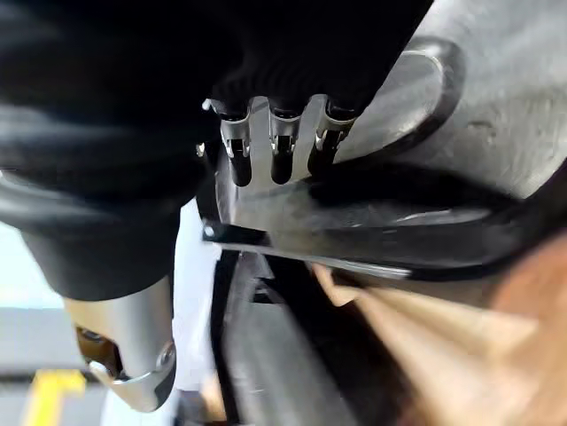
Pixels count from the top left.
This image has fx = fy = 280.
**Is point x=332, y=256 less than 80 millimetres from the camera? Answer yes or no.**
No.

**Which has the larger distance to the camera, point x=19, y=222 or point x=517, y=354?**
Point x=517, y=354 is farther.

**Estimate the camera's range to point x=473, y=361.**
It's roughly 116 millimetres from the lens.

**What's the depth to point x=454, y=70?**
146 millimetres from the camera.

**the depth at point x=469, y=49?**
Around 141 millimetres.

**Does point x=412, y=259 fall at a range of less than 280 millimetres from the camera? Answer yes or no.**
Yes.

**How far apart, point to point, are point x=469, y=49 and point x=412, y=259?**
approx 113 millimetres

